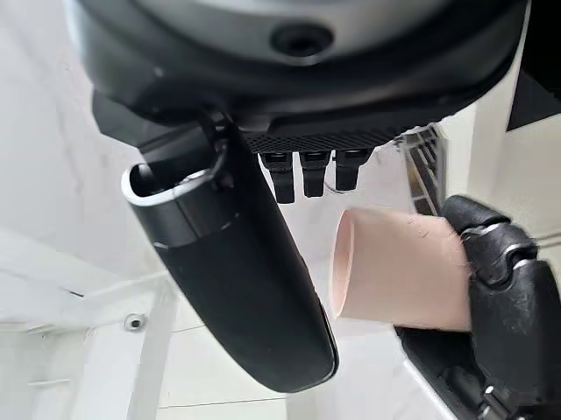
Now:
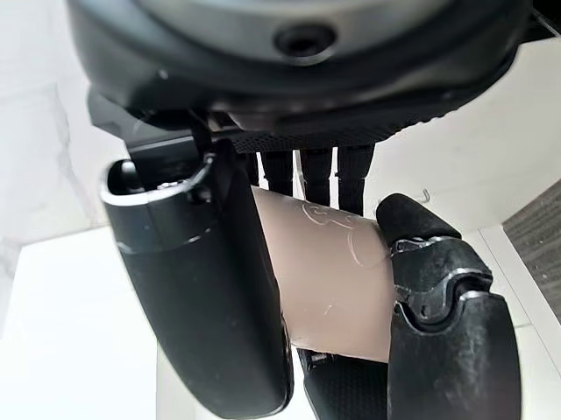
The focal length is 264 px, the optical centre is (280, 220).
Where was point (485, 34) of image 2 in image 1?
on the gripper
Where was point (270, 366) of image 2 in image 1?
on the gripper
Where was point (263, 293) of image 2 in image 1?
on the gripper
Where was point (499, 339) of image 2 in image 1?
on the gripper
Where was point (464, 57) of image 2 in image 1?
on the gripper
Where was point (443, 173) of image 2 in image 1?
out of view
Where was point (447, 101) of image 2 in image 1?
on the gripper
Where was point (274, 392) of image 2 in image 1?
on the gripper
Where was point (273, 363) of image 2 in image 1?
on the gripper
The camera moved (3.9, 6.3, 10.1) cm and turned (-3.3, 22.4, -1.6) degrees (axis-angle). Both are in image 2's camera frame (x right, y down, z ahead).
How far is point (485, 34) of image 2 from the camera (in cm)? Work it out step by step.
Match in image 1: it moves with the camera, so can't triangulate
Depth ~ 4.6 cm
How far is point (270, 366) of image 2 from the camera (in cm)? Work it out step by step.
Match in image 1: it moves with the camera, so can't triangulate
Depth ~ 7.2 cm
